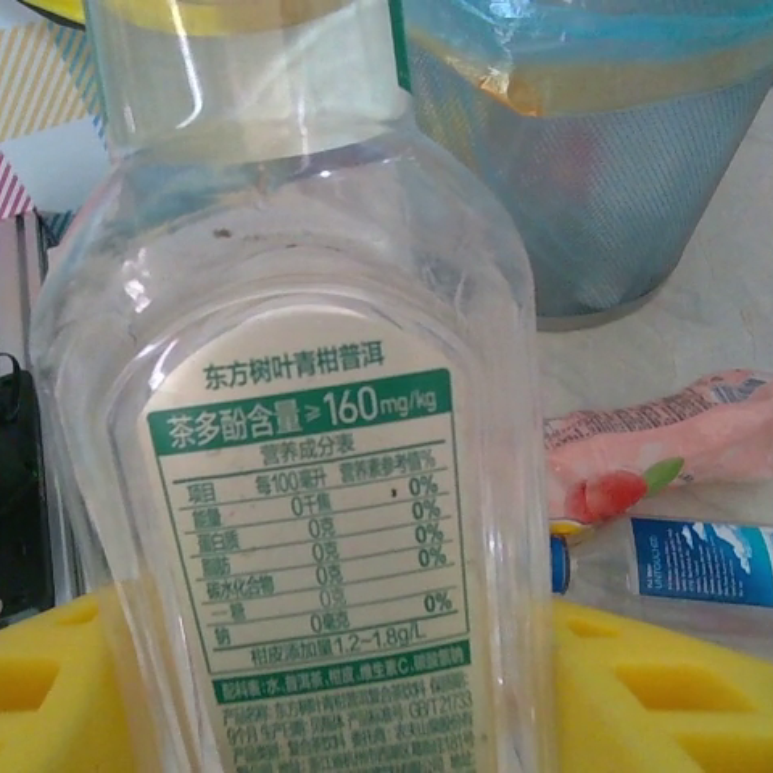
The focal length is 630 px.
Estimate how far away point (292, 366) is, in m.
0.06
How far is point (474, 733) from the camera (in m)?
0.07
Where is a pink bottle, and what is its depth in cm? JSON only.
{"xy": [738, 425], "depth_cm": 34.0}
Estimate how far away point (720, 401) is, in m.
0.35
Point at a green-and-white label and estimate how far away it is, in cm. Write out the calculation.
Location: (313, 491)
Endpoints: (178, 575), (463, 549)
Apparent span = √((463 − 178)² + (575 − 549)²) = 286 px
Real span ≈ 3.1 cm
Depth = focal length × real span ÷ apparent span = 630 × 3.1 ÷ 286 = 6.8 cm
